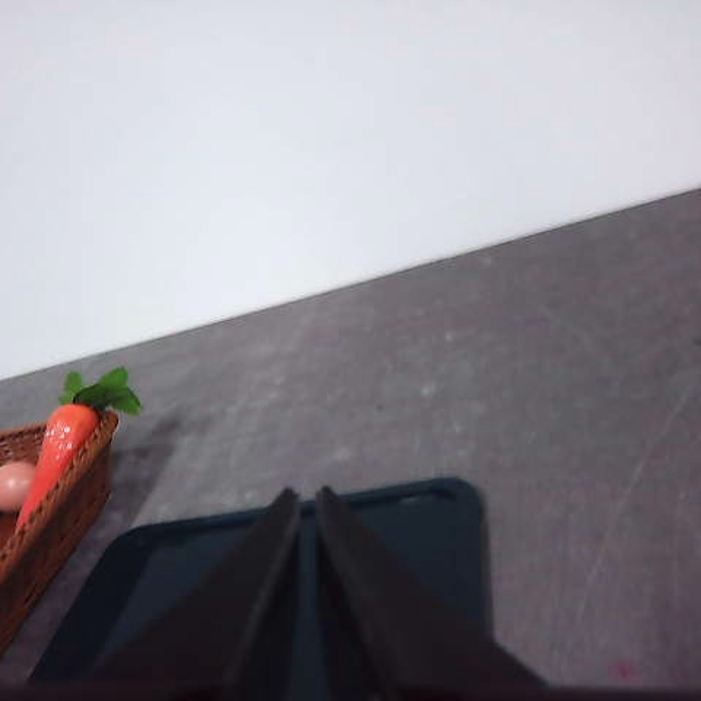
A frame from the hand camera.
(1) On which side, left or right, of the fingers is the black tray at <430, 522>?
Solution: Right
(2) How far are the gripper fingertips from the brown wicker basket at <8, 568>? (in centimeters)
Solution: About 36.5cm
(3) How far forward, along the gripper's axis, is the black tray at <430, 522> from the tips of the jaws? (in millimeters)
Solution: About 221mm
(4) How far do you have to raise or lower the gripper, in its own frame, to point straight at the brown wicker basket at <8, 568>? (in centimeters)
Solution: 20.8cm down
